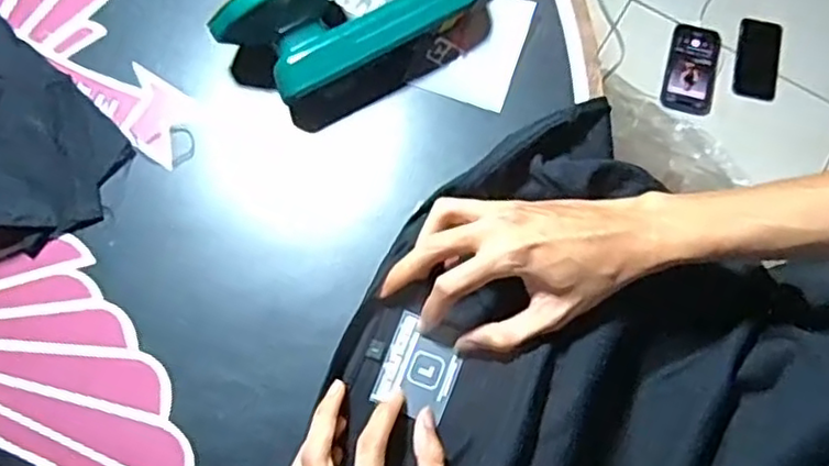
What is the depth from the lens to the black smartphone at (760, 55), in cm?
115.0
